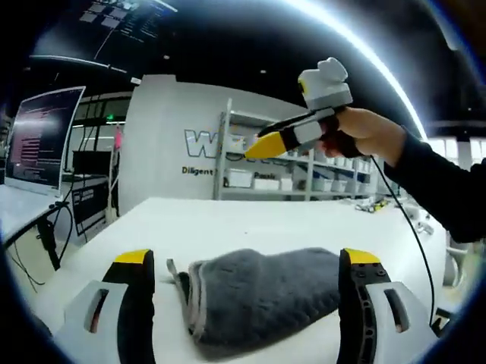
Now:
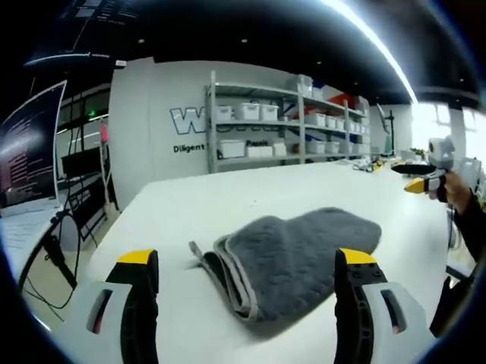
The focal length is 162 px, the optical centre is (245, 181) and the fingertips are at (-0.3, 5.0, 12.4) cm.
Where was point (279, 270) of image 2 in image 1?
[240, 301]
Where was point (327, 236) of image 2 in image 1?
[305, 275]
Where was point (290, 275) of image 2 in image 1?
[250, 308]
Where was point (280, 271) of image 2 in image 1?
[241, 303]
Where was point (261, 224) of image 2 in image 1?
[239, 256]
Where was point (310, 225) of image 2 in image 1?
[289, 263]
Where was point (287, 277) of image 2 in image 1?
[246, 310]
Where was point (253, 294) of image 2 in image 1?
[204, 317]
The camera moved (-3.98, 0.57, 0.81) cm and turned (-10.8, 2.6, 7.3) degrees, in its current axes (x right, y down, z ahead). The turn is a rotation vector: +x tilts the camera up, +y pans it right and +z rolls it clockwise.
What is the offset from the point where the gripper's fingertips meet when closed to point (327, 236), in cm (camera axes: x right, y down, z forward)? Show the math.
In image 1: (305, 275)
Lens distortion: large, but it mostly cancels out here
With the camera's turn undone = (305, 275) rotated by (10.8, -2.6, -7.3) degrees = (301, 230)
Parallax in x = 301 - 327 = -26 px
Pixels from centre = 301 - 245 = 56 px
Depth = (focal length * move right - pixels from centre * move ahead) / parallax = (162 * (-3.98) - 56 * 0.81) / (-26) = (-644.76 - 45.36) / (-26) = -690.12 / (-26) = 26.5 cm
Right of the camera ≈ 15.5 cm
Down from the camera ≈ 10.6 cm
From the fingertips = (right, down, depth) - fingertips = (15.5, 10.6, 26.5) - (-0.3, 5.0, 12.4) = (15.8, 5.6, 14.1) cm
Between the fingers? no
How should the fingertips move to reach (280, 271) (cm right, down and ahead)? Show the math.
In image 1: (241, 303)
Lens distortion: too large to triangulate
Depth ≈ 17.6 cm
Right of the camera ≈ 4.3 cm
Down from the camera ≈ 11.3 cm
From the fingertips = (right, down, depth) - fingertips = (4.3, 11.3, 17.6) - (-0.3, 5.0, 12.4) = (4.6, 6.3, 5.2) cm
Between the fingers? no
